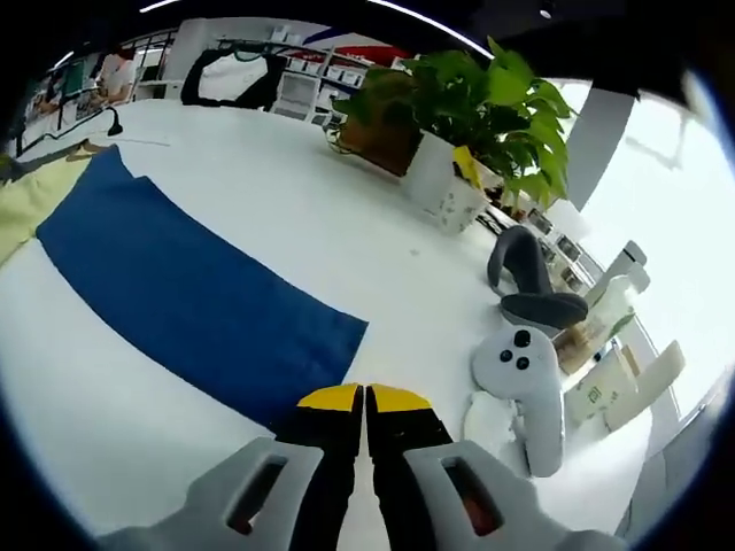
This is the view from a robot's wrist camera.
Operator: Give me the depth of the spot at (195, 378). Spell it out.
Robot: Three inches
Operator: Looking at this photo, what's the depth of the spot at (371, 279)? Spell it out.
Robot: Eight inches
Operator: Depth estimate for the spot at (465, 429), please. Spell it out.
Robot: Five inches
Operator: I want to know how far the spot at (456, 145) is from the camera. Spell it out.
Robot: Fourteen inches
Operator: between the spot at (210, 254) and the spot at (457, 326) which is further from camera
Robot: The spot at (457, 326)
Operator: Does the gap between the lens and the spot at (569, 324) exceed 18 inches?
Robot: Nope
Operator: distance from the spot at (210, 254) to the spot at (456, 145)? Spell it out.
Robot: Fifteen inches
